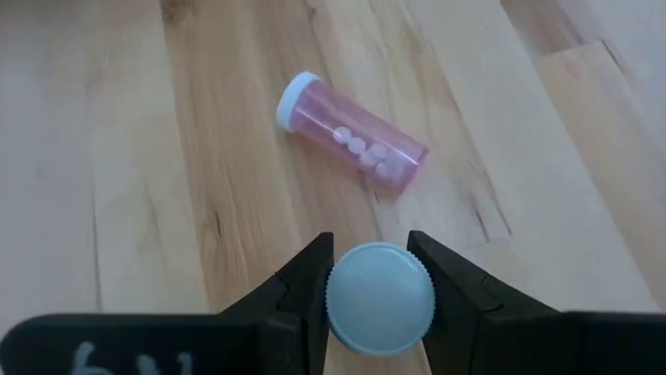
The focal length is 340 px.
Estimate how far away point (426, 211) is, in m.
0.146
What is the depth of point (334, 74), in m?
0.166
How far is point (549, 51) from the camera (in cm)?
16.6
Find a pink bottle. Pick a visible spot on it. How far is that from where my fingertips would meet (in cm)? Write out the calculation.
Where the fingertips would meet: pixel (370, 246), depth ~ 10.9 cm
Pink bottle: pixel (317, 114), depth ~ 14.1 cm
Ahead = object depth - fingertip depth = 14.1 - 10.9 = 3.2 cm
Right of the fingertips ~ -1.9 cm
Down from the fingertips ~ -5.0 cm
Total distance = sqrt(ahead**2 + right**2 + down**2) = sqrt(3.2**2 + (-1.9)**2 + (-5.0)**2) = 6.2 cm
